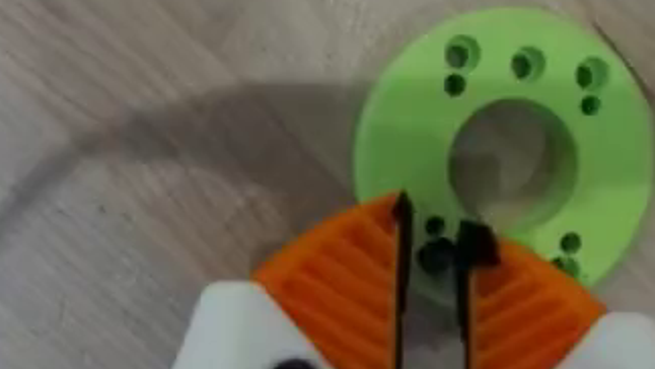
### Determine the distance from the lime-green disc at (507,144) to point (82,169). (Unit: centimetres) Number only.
12.2

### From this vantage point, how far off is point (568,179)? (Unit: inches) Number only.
7.2

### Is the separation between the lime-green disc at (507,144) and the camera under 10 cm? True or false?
False

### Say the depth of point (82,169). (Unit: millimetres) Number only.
217

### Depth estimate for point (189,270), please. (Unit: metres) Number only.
0.220

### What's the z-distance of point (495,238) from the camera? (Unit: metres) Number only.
0.155

